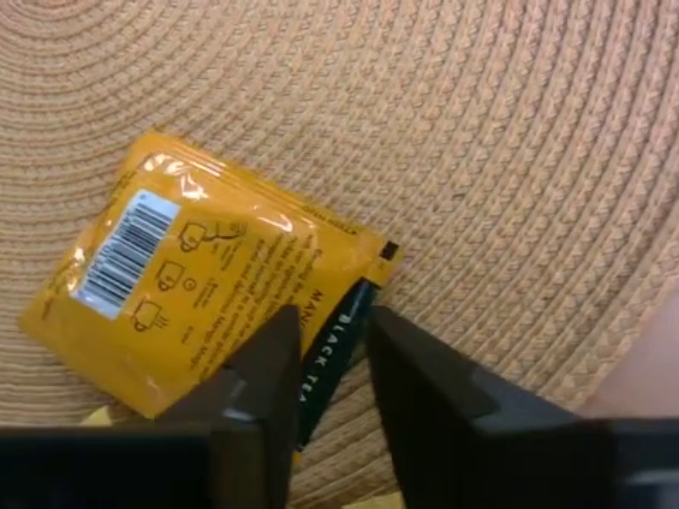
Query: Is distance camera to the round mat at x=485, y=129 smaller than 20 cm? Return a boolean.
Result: True
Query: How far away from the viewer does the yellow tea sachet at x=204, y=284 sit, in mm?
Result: 102 mm
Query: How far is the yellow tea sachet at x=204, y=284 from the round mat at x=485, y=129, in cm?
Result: 7.7 cm
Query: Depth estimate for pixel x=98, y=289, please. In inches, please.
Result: 4.0 in
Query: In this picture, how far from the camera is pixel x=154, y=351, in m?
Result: 0.100 m
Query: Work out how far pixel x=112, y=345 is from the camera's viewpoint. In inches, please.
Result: 4.0 in
